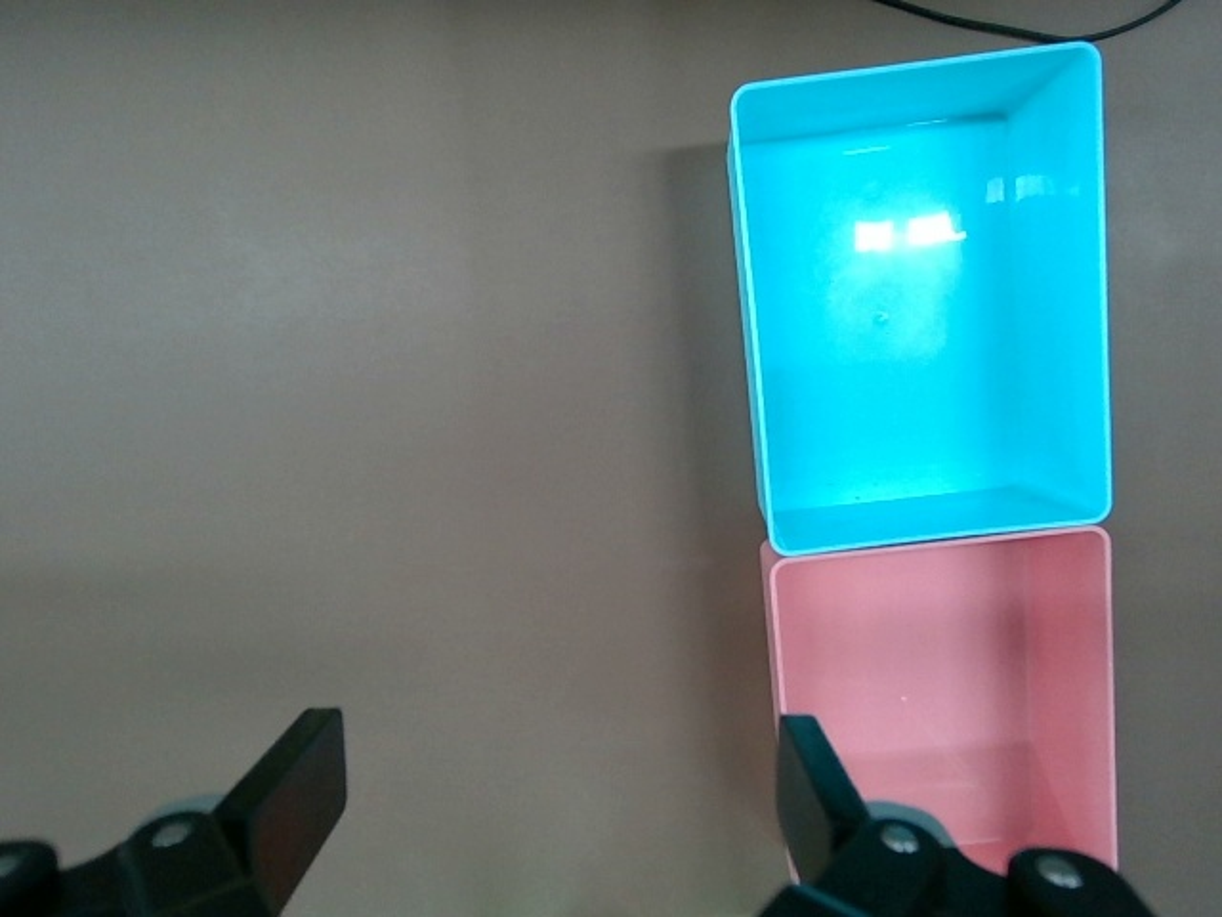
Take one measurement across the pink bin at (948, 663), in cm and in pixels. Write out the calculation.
True size ≈ 24.6 cm
Edge pixels: (786, 712), (1112, 695)
Apparent size = √((1112 − 786)² + (712 − 695)²) = 326 px
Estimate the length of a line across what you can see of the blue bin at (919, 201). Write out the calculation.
True size ≈ 32.1 cm
Edge pixels: (910, 66), (952, 536)
Apparent size = √((952 − 910)² + (536 − 66)²) = 472 px
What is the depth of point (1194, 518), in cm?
61.1
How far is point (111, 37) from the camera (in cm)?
58.5
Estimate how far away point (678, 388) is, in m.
0.610
